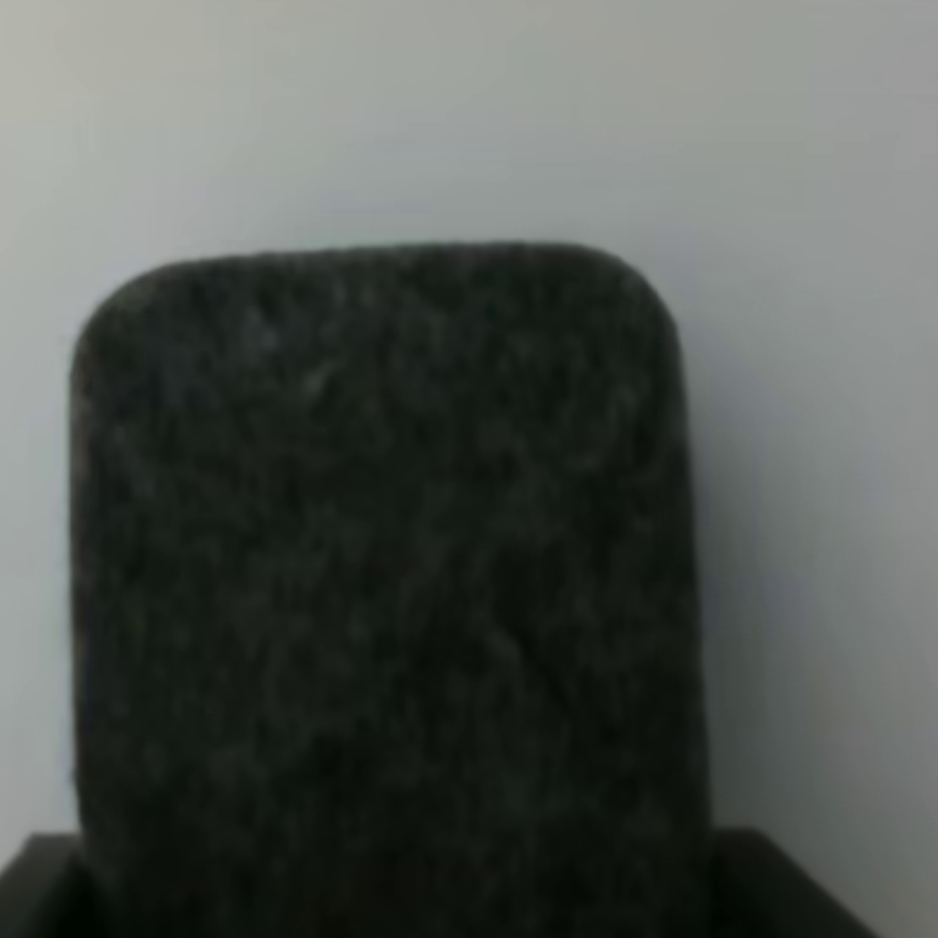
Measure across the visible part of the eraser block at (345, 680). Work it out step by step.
Actual size ≈ 4.9 cm
Opposite edges: (73, 687), (700, 671)
Size in pixels = √((700 − 73)² + (687 − 671)²) = 627 px
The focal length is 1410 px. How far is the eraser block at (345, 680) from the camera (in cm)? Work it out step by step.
Depth = focal length × actual size / size in pixels = 1410 × 4.9 / 627 = 11.0 cm
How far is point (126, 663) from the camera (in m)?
0.111
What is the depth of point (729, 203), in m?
0.143
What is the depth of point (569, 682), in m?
0.109
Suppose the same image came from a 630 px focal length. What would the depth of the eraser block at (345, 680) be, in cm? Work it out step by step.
Depth = focal length × actual size / size in pixels = 630 × 4.9 / 627 = 4.9 cm
